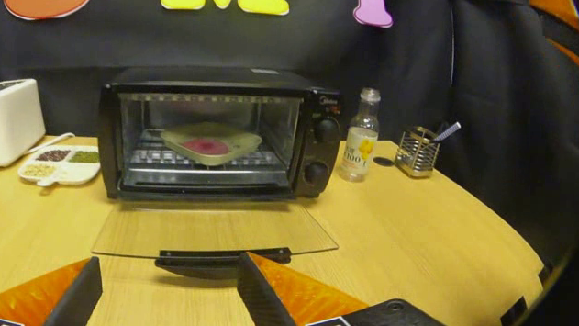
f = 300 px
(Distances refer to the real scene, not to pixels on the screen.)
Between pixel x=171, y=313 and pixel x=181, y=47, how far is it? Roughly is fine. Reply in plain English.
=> The straight-line distance between pixel x=181, y=47 and pixel x=171, y=313 is 25 inches.
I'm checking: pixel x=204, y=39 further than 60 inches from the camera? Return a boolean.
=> False
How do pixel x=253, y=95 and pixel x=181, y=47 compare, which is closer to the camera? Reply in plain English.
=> For pixel x=253, y=95 versus pixel x=181, y=47, closer to the camera is pixel x=253, y=95.
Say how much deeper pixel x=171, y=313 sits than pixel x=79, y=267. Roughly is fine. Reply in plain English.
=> Depth-wise, pixel x=171, y=313 exceeds pixel x=79, y=267 by 5 inches.
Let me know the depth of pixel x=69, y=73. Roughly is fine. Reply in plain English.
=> The distance between the lens and pixel x=69, y=73 is 20 inches.
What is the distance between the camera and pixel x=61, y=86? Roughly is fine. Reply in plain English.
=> The camera sees pixel x=61, y=86 at a depth of 20 inches.
